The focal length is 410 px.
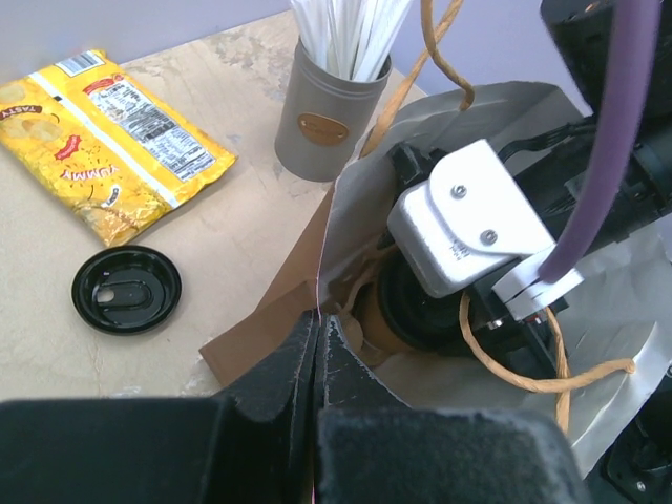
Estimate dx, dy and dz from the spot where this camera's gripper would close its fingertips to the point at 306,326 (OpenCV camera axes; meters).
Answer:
(-0.003, -0.002, -0.020)

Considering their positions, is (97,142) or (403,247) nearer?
(403,247)

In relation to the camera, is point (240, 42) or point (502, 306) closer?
point (502, 306)

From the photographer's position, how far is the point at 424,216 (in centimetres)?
14.8

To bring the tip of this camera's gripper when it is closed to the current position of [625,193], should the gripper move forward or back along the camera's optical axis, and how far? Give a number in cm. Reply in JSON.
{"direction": "forward", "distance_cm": 3.1}

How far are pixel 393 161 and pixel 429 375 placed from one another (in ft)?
0.522

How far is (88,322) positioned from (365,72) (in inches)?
14.50

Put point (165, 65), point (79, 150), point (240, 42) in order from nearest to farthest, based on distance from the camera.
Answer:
1. point (79, 150)
2. point (165, 65)
3. point (240, 42)

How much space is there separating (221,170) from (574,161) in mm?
371

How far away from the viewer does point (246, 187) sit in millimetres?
493

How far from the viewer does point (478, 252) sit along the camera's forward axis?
0.144m

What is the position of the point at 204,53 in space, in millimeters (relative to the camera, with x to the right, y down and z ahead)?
(-201, -293, 588)

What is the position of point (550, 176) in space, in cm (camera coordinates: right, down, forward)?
(10.2, -3.9, 20.0)

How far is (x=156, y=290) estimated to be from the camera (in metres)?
0.393

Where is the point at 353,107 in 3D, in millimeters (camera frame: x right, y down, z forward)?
(11, -156, 430)

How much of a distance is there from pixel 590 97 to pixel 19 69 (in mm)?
555

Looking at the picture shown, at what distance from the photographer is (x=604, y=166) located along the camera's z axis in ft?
0.313

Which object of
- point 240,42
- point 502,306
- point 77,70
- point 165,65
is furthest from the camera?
point 240,42

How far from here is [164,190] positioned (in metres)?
0.432

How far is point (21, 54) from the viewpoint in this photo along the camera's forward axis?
17.29 inches

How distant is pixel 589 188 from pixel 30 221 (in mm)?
475

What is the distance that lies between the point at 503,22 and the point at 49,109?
615 millimetres

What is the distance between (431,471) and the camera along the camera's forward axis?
0.100 ft

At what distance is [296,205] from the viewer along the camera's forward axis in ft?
1.646

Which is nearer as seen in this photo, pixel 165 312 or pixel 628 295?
pixel 628 295

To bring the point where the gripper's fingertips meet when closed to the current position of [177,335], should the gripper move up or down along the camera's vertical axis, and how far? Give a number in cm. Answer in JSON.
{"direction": "down", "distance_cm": 5.2}

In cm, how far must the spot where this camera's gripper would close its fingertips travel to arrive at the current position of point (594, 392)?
14.0
